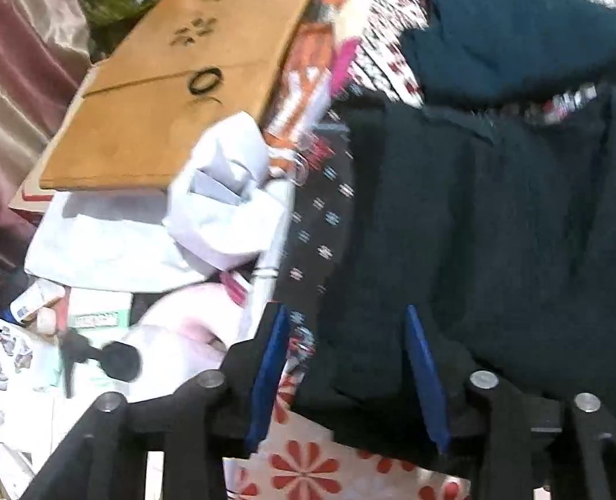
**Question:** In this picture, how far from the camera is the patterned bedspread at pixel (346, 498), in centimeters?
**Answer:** 14.7 centimeters

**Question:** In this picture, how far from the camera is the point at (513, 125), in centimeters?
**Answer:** 18.5 centimeters

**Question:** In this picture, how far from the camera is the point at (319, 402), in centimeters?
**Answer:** 16.0 centimeters

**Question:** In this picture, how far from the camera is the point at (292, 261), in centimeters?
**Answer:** 21.9 centimeters

